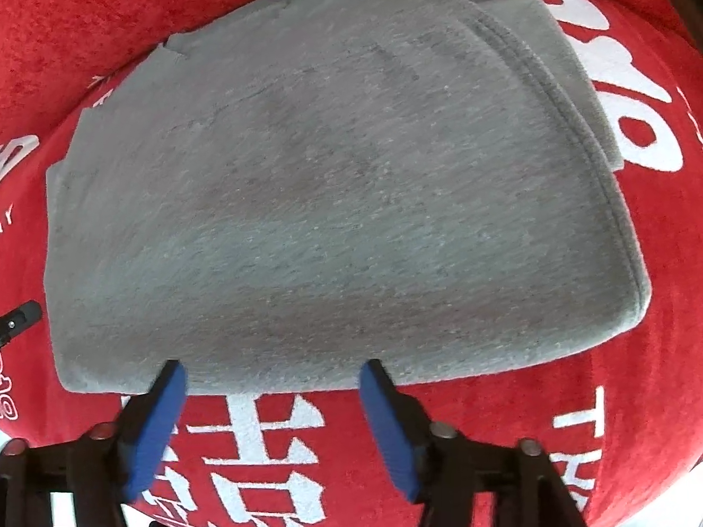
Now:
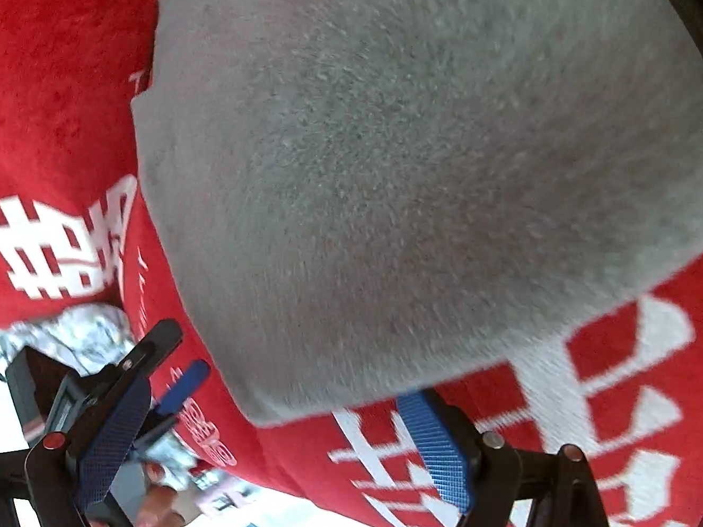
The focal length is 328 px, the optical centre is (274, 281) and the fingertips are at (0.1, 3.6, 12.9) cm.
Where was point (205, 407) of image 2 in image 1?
[7, 360]
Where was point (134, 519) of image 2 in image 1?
out of view
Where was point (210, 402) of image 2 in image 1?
[12, 357]
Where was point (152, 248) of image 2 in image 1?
[24, 213]
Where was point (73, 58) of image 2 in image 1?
[73, 44]
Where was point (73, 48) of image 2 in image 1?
[78, 38]
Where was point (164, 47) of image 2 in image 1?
[134, 83]
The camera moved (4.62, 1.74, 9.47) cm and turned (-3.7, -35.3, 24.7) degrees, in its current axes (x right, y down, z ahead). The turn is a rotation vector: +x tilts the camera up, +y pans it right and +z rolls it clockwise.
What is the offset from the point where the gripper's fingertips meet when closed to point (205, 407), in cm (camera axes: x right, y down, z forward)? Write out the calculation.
Match in image 1: (7, 360)
Lens distortion: too large to triangulate
Depth ≈ 34.2 cm
Right of the camera ≈ -7.6 cm
Down from the camera ≈ 14.1 cm
Offset = (right, down, depth) - fingertips = (-7.6, 14.1, 34.2) - (0.1, 3.6, 12.9) = (-7.7, 10.5, 21.3) cm
Between the fingers? no
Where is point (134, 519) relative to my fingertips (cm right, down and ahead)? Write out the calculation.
Match in image 1: out of view, so can't triangulate
Depth ≈ 16.0 cm
Right of the camera ≈ -9.3 cm
Down from the camera ≈ 15.9 cm
Offset = (right, down, depth) - fingertips = (-9.3, 15.9, 16.0) - (0.1, 3.6, 12.9) = (-9.4, 12.3, 3.1) cm
Between the fingers? no
